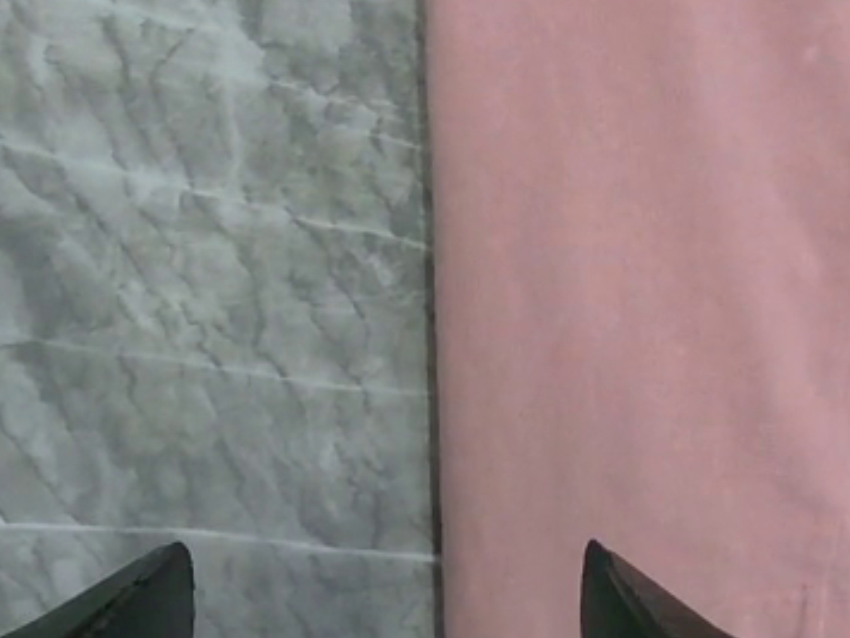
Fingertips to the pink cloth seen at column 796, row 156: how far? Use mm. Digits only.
148
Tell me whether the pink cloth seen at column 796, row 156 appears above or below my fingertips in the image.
above
